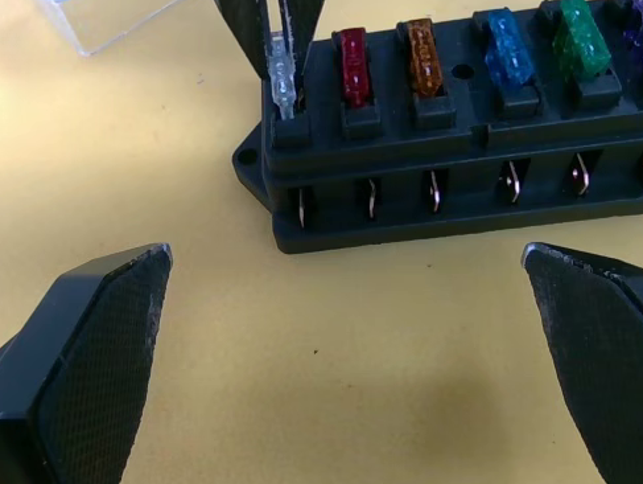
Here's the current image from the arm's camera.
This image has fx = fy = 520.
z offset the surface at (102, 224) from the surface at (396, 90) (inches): 1
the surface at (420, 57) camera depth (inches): 4
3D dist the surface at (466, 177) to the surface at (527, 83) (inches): 1
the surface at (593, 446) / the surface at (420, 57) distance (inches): 3
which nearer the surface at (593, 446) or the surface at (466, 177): surface at (593, 446)
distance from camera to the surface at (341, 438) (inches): 4
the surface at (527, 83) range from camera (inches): 4
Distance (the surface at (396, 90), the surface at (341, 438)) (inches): 3
